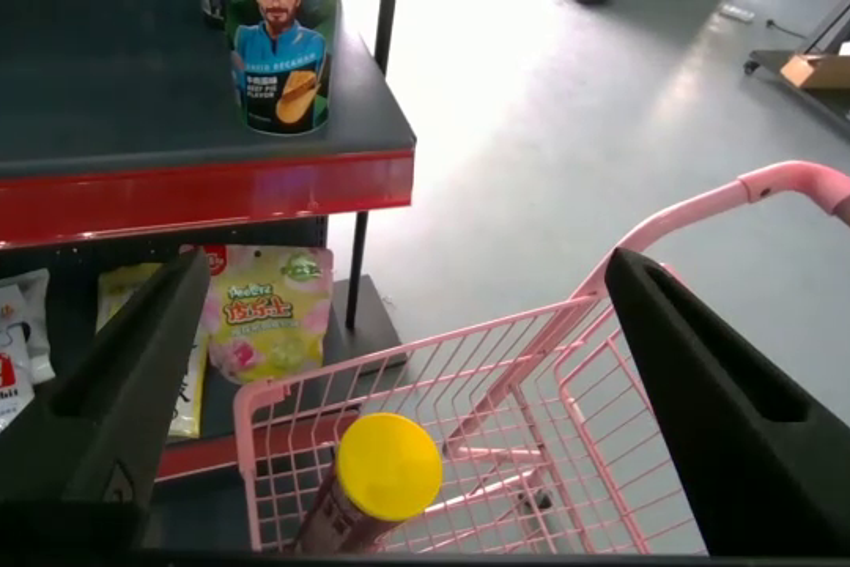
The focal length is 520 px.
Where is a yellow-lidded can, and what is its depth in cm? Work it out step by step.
Position in the image: (378, 489)
Edge pixels: (330, 474), (417, 514)
Apparent size = sqrt((417 - 330)^2 + (514 - 474)^2) = 96 px
True size ≈ 5.8 cm
Depth = focal length * true size / apparent size = 520 * 5.8 / 96 = 31.4 cm
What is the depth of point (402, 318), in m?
1.46
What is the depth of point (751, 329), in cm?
153.4
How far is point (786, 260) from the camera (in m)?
1.73
